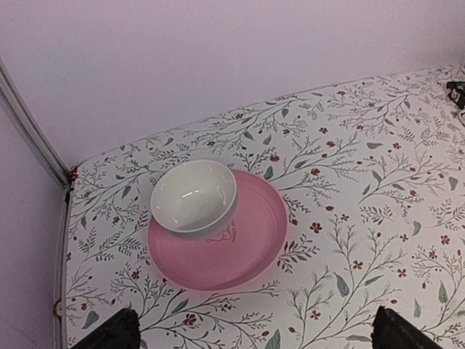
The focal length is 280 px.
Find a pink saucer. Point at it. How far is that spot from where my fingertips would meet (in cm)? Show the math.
Where the fingertips would meet: at (256, 328), depth ≈ 9.4 cm
Pink saucer: at (220, 262), depth ≈ 36.3 cm
Ahead = object depth - fingertip depth = 36.3 - 9.4 = 26.9 cm
Right of the fingertips ≈ -4.7 cm
Down from the fingertips ≈ 5.1 cm
Straight-line distance = √(ahead² + right² + down²) = √(26.9² + (-4.7)² + 5.1²) = 27.8 cm
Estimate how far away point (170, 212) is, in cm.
37.8
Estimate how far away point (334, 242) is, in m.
0.37
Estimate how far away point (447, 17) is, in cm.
55.2
